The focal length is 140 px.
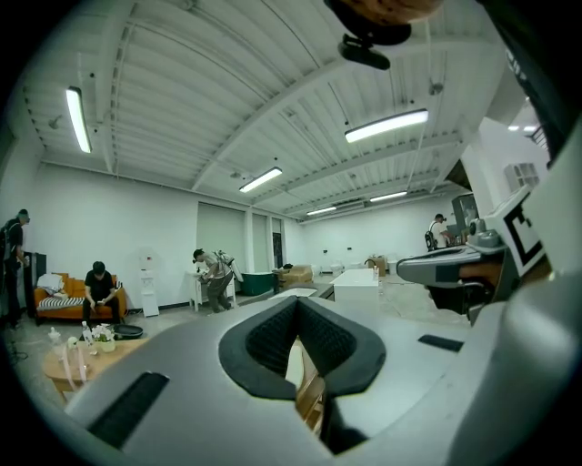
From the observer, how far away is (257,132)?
171.5cm

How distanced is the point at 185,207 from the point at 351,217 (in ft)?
17.009

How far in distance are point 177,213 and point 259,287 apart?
8.796 feet

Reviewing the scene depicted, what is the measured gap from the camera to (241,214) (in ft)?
13.408

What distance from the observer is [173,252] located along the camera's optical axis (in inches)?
91.84

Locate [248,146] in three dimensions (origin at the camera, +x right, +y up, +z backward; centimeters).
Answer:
(-74.5, 137.0, -196.7)

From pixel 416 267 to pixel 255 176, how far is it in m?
3.183

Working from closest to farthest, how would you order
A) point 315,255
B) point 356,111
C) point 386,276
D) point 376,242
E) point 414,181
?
1. point 356,111
2. point 414,181
3. point 386,276
4. point 376,242
5. point 315,255

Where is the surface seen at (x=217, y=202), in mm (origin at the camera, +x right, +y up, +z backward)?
(-2067, 751, -3381)

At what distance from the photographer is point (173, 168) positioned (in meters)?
2.070

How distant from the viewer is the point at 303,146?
6.902 ft

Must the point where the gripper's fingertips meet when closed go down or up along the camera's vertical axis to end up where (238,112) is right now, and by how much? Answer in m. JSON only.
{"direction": "up", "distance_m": 1.531}

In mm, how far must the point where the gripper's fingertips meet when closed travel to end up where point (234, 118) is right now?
2150

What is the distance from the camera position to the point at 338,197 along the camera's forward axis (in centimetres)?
414.9

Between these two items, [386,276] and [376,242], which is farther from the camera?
[376,242]

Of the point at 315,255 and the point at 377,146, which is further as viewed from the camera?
the point at 315,255

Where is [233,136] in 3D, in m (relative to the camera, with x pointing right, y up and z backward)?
(-0.872, 1.343, -1.634)

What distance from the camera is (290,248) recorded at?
501.2 centimetres

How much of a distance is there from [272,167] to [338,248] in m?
3.839

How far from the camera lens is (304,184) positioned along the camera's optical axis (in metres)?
3.111

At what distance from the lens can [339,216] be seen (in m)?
5.014

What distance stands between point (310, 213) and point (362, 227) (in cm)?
201.2

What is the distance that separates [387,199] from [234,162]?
481.1cm

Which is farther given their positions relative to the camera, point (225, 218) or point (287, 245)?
point (287, 245)

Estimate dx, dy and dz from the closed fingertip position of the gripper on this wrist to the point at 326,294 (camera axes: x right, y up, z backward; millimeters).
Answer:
(259, -494, -985)

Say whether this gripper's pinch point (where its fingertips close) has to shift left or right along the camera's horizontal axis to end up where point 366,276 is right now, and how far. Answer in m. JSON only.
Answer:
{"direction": "right", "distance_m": 1.254}

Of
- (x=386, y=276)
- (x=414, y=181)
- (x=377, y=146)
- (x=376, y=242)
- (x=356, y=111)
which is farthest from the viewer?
(x=376, y=242)
